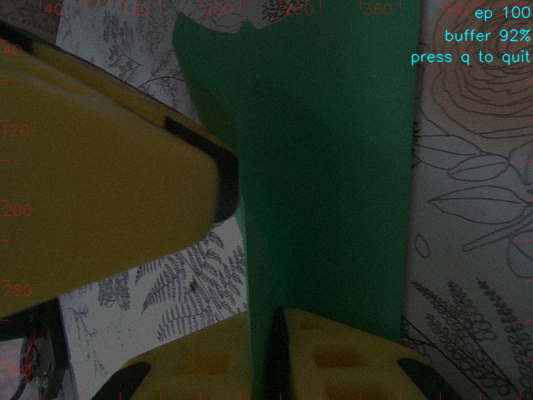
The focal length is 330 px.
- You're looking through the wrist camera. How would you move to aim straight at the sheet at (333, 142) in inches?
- 0.7 in to the right / 1.9 in up
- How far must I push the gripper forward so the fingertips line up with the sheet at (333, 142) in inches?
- 0.9 in
